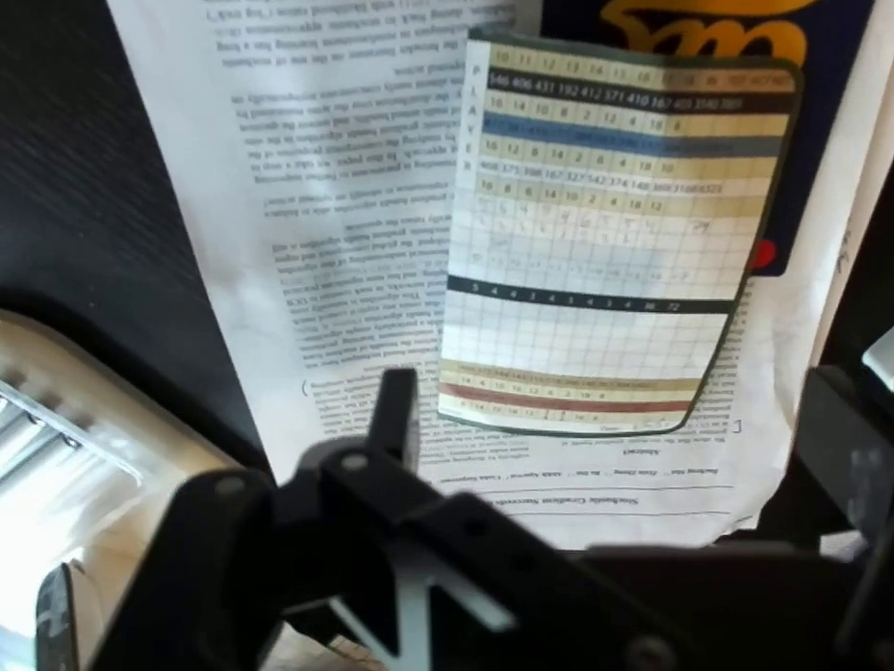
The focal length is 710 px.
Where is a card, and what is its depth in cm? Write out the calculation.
Position in the image: (602, 256)
Edges: (451, 225), (750, 257)
Size in pixels = sqrt((750 - 451)^2 + (257 - 225)^2) = 301 px
True size ≈ 9.8 cm
Depth = focal length * true size / size in pixels = 710 * 9.8 / 301 = 23.1 cm
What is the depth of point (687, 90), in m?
0.197
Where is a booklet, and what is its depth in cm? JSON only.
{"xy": [717, 16], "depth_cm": 19.3}
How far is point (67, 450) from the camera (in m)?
0.267
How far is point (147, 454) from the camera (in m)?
0.274
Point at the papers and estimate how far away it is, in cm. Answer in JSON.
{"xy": [342, 267], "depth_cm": 24.1}
